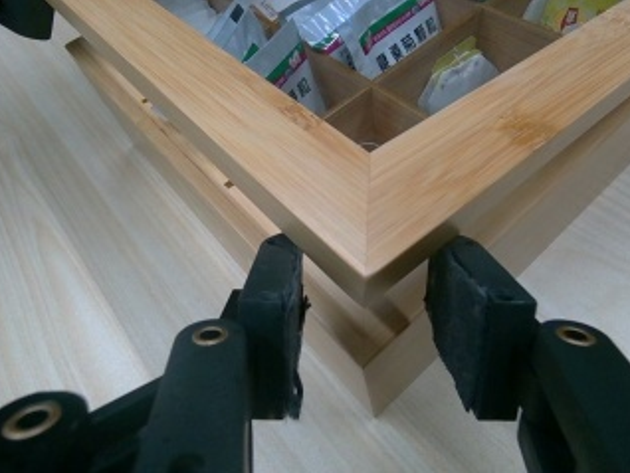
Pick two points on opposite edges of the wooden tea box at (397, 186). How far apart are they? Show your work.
Physical size ≈ 13.3 cm
Edges: (397, 64), (397, 394)
Size in pixels = 394 - 64 = 330 px
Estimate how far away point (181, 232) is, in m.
0.240
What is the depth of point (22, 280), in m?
0.238
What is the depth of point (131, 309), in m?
0.218
